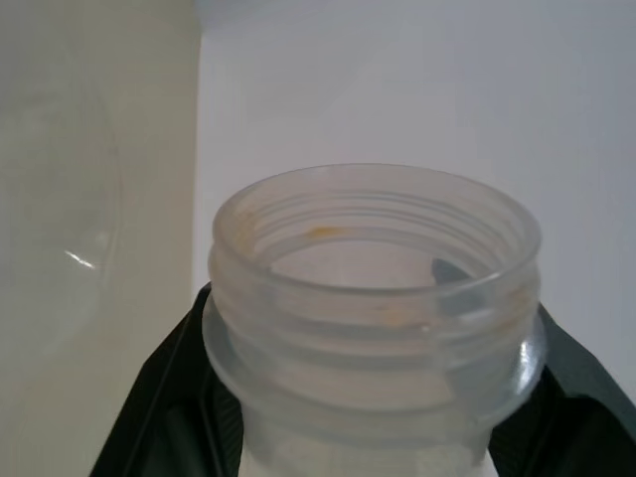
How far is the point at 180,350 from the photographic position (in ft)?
0.218

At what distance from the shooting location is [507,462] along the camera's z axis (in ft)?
0.230

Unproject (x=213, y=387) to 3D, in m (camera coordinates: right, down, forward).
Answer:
(-0.016, 0.024, 0.063)

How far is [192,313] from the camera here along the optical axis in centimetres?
7.1

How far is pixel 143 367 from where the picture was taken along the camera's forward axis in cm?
6.5

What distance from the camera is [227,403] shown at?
0.215 ft

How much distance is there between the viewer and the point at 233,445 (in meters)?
0.069

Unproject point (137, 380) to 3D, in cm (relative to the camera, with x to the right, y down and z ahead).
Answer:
(-2.9, 2.3, 6.4)

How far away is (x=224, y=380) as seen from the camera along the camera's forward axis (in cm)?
6.6

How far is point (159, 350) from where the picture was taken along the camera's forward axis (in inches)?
2.63

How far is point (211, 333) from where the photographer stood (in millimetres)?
70
